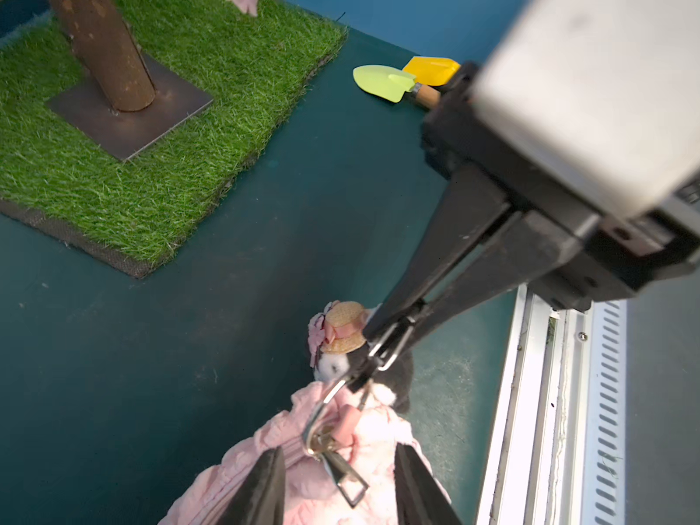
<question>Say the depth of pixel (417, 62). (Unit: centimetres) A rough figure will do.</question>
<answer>The range from the camera to pixel (417, 62) is 49 centimetres.</answer>
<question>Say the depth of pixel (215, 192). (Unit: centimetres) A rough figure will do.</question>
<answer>The range from the camera to pixel (215, 192) is 33 centimetres.</answer>
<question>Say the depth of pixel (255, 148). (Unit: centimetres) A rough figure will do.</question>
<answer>The range from the camera to pixel (255, 148) is 36 centimetres.</answer>
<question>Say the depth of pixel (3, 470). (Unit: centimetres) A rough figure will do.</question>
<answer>The range from the camera to pixel (3, 470) is 20 centimetres.</answer>
